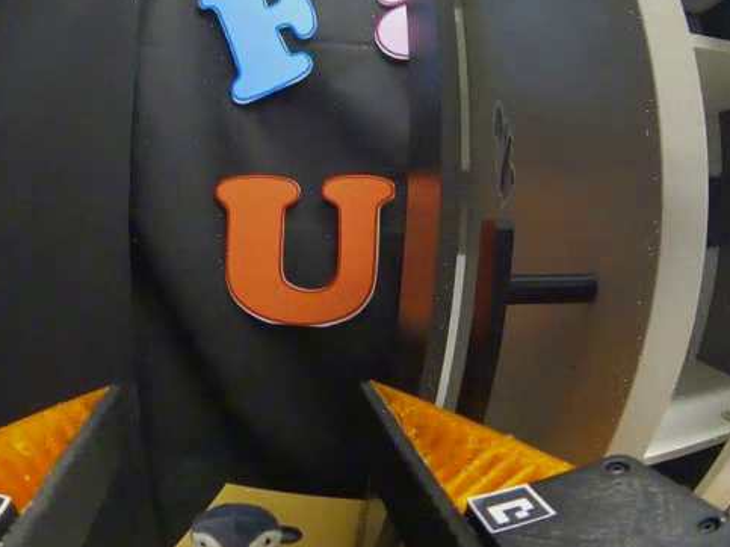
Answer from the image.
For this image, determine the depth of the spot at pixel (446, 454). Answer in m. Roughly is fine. 0.12 metres
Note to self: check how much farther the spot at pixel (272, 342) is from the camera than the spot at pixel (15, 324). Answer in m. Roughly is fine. 0.32 metres
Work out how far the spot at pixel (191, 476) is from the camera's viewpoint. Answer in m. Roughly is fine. 0.95 metres
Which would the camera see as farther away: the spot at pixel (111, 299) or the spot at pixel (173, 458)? the spot at pixel (173, 458)
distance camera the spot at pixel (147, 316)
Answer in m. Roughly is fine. 0.87 metres
